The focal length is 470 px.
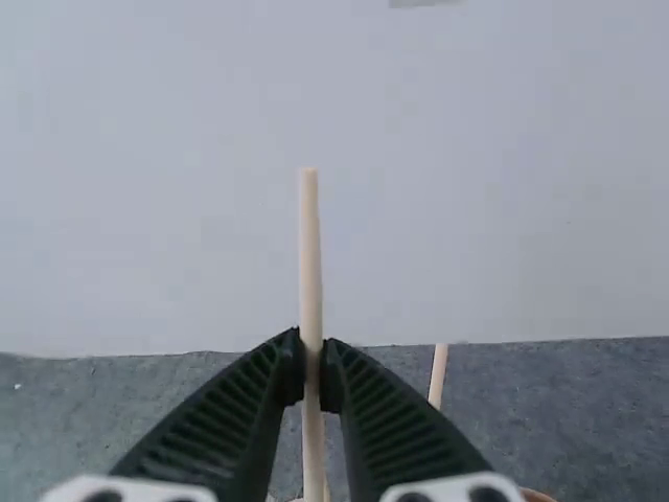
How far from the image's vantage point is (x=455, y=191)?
0.405 metres

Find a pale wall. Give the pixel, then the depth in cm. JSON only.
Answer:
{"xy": [335, 105], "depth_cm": 37.2}

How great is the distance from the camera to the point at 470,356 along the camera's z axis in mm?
478

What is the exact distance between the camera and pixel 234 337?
55.0 centimetres

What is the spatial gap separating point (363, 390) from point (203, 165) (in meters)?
0.357

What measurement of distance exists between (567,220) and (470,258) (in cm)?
8.8

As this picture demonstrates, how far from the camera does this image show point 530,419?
0.409 m

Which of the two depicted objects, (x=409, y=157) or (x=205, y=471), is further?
(x=409, y=157)

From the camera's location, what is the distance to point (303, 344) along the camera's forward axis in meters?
0.127

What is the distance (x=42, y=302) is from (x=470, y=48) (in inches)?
20.75

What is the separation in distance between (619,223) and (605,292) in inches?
3.05

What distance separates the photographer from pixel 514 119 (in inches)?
14.31

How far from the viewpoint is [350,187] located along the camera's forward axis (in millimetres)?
415

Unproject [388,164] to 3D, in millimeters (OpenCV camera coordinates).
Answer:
(37, -73, 397)

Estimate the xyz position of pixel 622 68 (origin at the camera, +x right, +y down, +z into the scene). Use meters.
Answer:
(0.197, -0.130, 0.334)

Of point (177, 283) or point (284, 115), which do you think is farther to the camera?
point (177, 283)

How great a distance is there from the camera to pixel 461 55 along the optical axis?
1.119 ft

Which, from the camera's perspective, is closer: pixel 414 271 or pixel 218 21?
pixel 218 21
